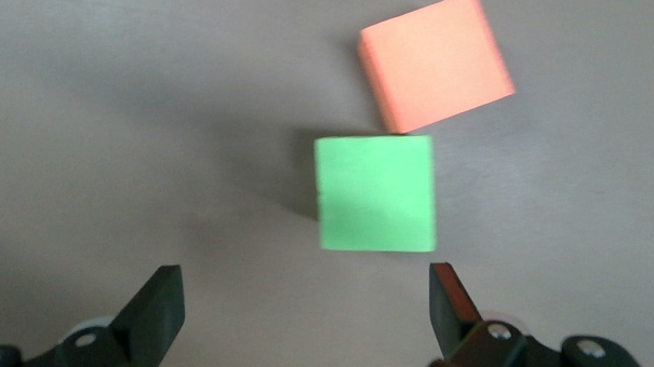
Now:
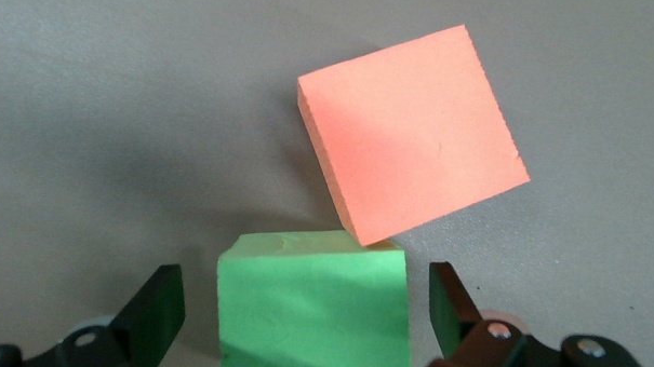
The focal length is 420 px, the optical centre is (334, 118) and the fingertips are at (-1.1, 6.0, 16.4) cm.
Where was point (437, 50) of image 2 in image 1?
[455, 8]
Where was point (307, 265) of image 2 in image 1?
[369, 143]
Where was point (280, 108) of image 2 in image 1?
[345, 50]
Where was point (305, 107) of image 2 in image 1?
[364, 49]
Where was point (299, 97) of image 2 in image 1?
[360, 43]
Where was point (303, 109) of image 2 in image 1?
[362, 51]
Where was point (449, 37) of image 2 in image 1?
out of view
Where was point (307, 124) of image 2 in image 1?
[364, 61]
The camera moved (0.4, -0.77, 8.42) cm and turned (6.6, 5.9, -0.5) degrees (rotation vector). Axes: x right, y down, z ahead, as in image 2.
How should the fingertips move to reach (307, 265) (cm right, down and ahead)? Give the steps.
Match in image 1: (369, 143)
Lens distortion: small
Corrected for the turn = (369, 143) rotated by (-6.6, -5.9, 0.5) degrees = (325, 192)
Shift in y = 192 - 265 = -73 px
Pixels from centre = 192 - 118 = 74 px
Depth = (focal length * move down - pixels from centre * move ahead) / shift = (420 * (-0.77) - 74 * 8.42) / (-73) = (-323.4 - 623.08) / (-73) = -946.48 / (-73) = 13.0 cm
Right of the camera = (x - centre x) * depth / focal length = (307 - 334) * 13.0 / 420 = -0.8 cm
Down from the camera = (y - centre y) * depth / focal length = (265 - 118) * 13.0 / 420 = 4.5 cm
From the fingertips = (right, down, depth) - fingertips = (-0.8, 4.5, 13.0) - (-1.1, 6.0, 16.4) = (0.3, -1.5, -3.4) cm
Between the fingers? maybe
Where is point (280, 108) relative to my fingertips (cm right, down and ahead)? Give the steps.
Match in image 1: (345, 50)
Lens distortion: small
Corrected for the turn = (345, 50) rotated by (-6.6, -5.9, 0.5) degrees = (302, 99)
Shift in x = 302 - 280 = 22 px
Pixels from centre = 302 - 334 = -32 px
Depth = (focal length * move right - pixels from centre * move ahead) / shift = (420 * 0.4 - (-32) * 8.42) / 22 = (168 - (-269.44)) / 22 = 437.44 / 22 = 19.9 cm
Right of the camera = (x - centre x) * depth / focal length = (280 - 334) * 19.9 / 420 = -2.6 cm
Down from the camera = (y - centre y) * depth / focal length = (108 - 118) * 19.9 / 420 = -0.5 cm
From the fingertips = (right, down, depth) - fingertips = (-2.6, -0.5, 19.9) - (-1.1, 6.0, 16.4) = (-1.5, -6.5, 3.5) cm
Between the fingers? no
